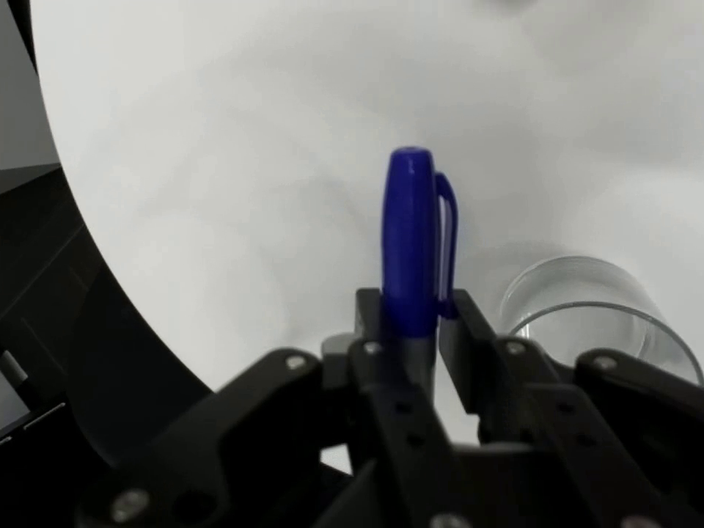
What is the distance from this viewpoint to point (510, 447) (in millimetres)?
100

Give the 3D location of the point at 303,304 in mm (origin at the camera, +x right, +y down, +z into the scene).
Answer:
(-33, 28, 366)

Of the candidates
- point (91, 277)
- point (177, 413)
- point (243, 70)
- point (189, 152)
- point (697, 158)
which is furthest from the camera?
point (91, 277)

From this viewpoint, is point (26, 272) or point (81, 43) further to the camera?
point (26, 272)

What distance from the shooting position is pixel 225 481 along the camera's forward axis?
3.51 inches

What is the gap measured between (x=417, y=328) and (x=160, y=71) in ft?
0.95

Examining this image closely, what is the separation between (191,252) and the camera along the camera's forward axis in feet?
1.26

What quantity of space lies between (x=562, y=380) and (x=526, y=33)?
0.734ft

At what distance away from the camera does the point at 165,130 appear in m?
0.36

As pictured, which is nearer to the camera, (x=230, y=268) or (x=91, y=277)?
(x=230, y=268)

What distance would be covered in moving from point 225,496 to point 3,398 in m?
1.63

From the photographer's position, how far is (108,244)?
1.328ft

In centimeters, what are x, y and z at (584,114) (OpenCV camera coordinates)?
(12.1, -7.8, 29.0)

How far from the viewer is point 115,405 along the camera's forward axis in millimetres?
850

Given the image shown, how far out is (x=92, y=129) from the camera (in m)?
0.38

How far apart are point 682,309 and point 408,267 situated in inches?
8.48

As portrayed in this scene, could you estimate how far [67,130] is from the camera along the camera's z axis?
1.275 feet
